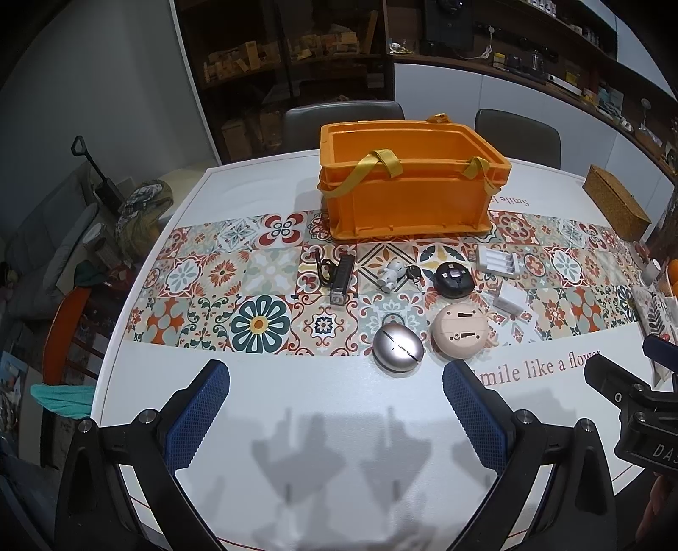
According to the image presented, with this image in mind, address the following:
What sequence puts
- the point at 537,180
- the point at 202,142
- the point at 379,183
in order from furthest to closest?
the point at 202,142
the point at 537,180
the point at 379,183

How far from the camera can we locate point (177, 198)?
1.125 m

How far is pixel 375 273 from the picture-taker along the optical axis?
386 millimetres

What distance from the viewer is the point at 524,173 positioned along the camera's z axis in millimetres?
550

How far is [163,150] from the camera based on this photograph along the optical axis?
1.270 m

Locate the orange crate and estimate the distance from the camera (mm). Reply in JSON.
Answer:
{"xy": [407, 199], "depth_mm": 365}

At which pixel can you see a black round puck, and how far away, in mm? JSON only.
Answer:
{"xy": [452, 280], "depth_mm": 334}

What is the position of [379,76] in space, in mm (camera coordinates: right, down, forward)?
(259, -1263, 1163)

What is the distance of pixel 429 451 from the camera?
0.235 metres

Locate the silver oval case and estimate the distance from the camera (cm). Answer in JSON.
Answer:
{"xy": [397, 350], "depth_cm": 28.5}

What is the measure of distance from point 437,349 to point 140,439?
1.041 feet

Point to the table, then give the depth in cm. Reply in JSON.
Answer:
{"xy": [297, 424], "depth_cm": 27.1}

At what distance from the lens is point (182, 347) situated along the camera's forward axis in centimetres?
34.1

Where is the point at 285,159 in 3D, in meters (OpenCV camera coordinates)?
(-0.141, -0.362, 0.658)

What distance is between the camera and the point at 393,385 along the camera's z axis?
28.7 cm

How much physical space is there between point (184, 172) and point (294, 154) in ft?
3.680

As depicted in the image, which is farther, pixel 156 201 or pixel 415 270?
pixel 156 201

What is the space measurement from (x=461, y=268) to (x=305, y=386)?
266 millimetres

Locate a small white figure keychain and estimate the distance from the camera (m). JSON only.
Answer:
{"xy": [392, 276], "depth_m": 0.354}

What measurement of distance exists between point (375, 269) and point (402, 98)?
87.5 cm

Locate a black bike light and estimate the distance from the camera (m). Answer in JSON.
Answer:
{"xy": [339, 280], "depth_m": 0.349}

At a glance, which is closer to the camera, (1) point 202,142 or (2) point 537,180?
(2) point 537,180

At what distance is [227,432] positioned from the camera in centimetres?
26.7
